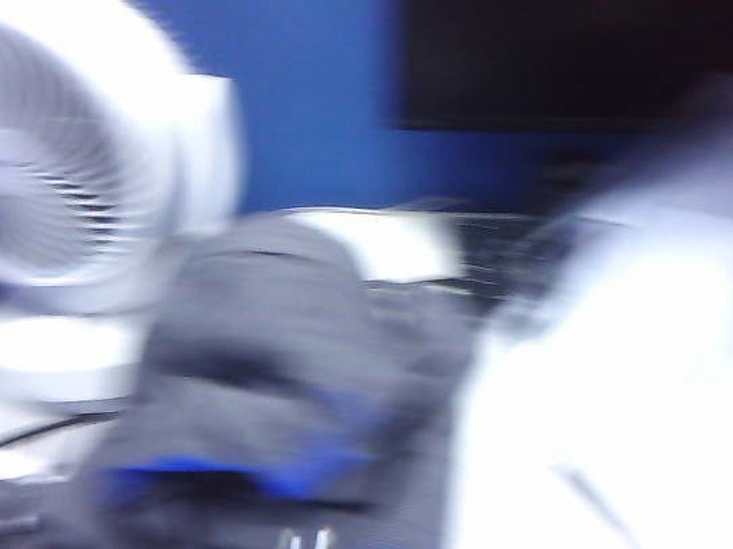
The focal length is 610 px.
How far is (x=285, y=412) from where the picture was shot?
0.922ft

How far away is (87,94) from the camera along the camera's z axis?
1.266ft

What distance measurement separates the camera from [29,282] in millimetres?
455

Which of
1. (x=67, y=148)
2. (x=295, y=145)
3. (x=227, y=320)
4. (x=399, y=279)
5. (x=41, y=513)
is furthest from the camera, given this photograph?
(x=295, y=145)

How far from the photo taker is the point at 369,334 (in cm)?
32.4

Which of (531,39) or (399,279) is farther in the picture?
(399,279)

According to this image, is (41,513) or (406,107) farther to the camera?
(406,107)

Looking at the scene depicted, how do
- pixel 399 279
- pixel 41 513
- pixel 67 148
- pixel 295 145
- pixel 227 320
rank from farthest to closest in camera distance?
pixel 295 145, pixel 399 279, pixel 67 148, pixel 227 320, pixel 41 513

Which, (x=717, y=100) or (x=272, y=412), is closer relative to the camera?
(x=272, y=412)

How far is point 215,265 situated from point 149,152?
9.4cm

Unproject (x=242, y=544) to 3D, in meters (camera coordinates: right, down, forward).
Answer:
(-0.059, 0.128, 0.290)

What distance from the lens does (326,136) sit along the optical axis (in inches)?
25.54

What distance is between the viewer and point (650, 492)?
26.9 centimetres

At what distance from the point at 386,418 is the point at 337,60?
1.385 ft

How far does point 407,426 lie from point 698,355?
141mm

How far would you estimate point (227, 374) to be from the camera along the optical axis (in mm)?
318

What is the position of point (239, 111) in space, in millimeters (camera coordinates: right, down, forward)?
(-130, -167, 640)

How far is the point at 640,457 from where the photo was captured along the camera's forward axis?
0.28 metres

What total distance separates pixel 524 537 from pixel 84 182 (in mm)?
344

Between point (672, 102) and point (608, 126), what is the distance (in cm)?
5.2

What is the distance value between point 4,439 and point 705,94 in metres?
0.61

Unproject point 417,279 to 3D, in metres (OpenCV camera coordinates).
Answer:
(0.048, 0.005, 0.574)

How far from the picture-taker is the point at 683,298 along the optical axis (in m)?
0.31
